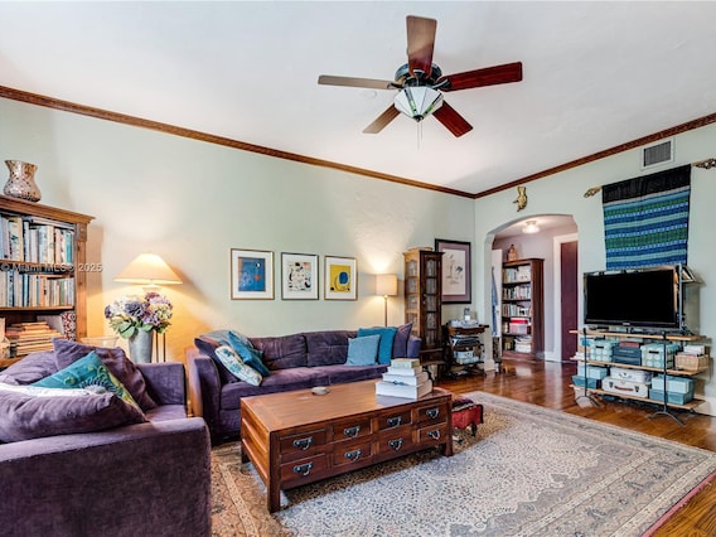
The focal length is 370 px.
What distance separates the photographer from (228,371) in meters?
3.06

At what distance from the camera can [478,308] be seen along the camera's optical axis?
6.00 m

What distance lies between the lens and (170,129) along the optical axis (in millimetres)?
3610

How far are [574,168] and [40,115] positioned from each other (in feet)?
19.0

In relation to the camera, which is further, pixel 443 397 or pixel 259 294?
pixel 259 294

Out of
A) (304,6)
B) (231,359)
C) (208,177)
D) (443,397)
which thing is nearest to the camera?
(304,6)

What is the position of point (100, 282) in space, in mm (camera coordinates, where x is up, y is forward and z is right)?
(-133, 3249, -2352)

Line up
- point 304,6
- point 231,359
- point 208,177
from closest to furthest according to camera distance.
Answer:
point 304,6, point 231,359, point 208,177

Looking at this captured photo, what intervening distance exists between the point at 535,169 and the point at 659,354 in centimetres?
264

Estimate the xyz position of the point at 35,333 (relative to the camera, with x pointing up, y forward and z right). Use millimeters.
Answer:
(-501, 2731, -2487)

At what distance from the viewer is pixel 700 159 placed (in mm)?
3785

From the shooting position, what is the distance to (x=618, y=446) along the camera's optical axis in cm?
280

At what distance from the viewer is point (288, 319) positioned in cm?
429

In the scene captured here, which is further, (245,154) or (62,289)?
(245,154)

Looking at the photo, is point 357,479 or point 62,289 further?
point 62,289

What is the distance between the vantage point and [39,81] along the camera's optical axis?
2.82 meters

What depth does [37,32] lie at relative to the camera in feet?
7.57

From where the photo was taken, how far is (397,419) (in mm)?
2343

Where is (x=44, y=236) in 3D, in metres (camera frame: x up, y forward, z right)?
(0.25, 2.81, -2.48)

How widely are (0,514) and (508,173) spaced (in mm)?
5577

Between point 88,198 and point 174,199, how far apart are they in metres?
0.72

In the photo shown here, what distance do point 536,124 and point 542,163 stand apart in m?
1.27

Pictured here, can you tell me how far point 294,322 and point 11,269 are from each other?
2567 mm
